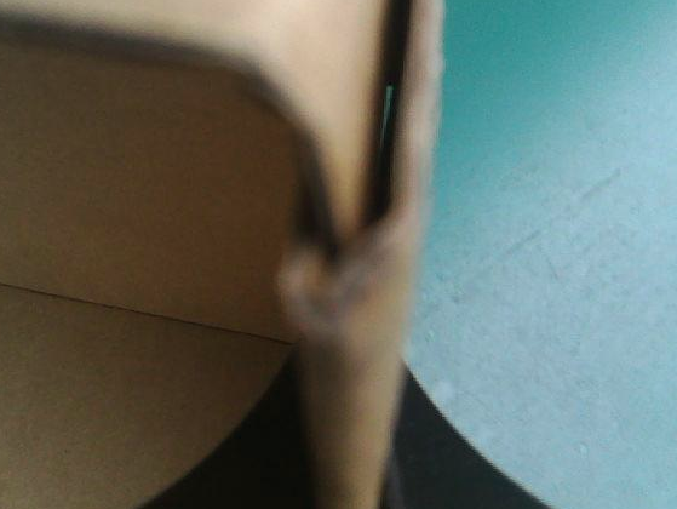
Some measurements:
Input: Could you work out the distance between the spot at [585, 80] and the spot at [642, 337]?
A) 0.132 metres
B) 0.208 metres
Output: A
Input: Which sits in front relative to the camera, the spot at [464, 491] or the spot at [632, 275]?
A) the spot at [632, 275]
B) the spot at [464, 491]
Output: B
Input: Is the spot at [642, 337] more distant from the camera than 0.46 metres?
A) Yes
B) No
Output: B
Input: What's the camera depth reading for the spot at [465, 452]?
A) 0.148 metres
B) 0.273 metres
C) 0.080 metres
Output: C
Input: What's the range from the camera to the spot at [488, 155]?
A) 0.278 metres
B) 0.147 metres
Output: A
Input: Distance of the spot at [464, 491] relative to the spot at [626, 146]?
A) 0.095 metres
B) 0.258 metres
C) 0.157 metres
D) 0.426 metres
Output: B
